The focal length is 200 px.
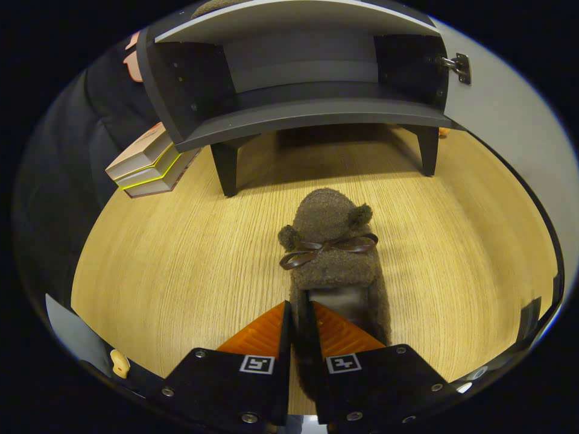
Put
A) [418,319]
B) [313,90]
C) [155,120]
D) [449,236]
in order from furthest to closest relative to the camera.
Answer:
[155,120] > [313,90] > [449,236] > [418,319]

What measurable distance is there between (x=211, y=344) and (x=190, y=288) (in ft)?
0.257

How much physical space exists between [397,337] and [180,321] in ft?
0.720

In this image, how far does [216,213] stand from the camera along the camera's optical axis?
0.264 meters

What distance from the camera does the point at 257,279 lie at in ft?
0.614

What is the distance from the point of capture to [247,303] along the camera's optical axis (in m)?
0.171

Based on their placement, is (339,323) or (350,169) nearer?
(339,323)

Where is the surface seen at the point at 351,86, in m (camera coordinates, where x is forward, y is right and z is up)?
(0.271, 0.110, 0.277)

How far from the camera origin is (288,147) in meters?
0.349

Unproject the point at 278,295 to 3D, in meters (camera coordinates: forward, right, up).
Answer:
(0.171, -0.010, -0.084)

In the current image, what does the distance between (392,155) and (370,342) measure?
318 mm

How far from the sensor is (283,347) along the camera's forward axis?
0.077 m

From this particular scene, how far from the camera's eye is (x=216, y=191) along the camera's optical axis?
29.7 centimetres

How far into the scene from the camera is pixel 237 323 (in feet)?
0.515

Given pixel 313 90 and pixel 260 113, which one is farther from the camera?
pixel 313 90

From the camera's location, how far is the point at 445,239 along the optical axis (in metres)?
0.171

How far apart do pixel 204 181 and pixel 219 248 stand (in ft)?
0.559

